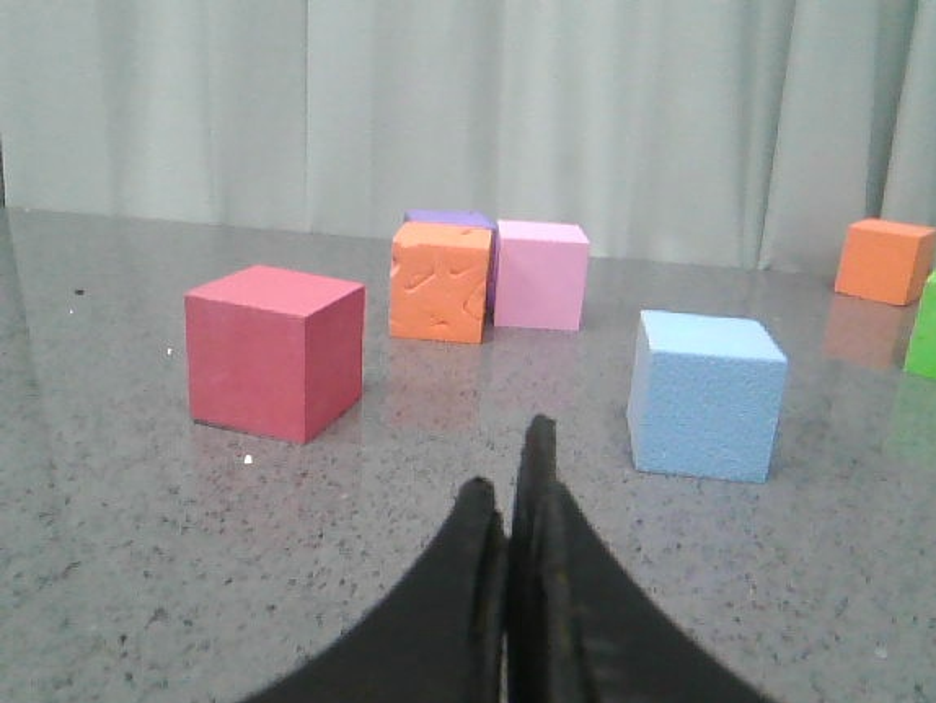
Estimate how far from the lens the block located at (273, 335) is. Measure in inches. 13.8 in.
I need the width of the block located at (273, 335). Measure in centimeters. 7.9 cm.
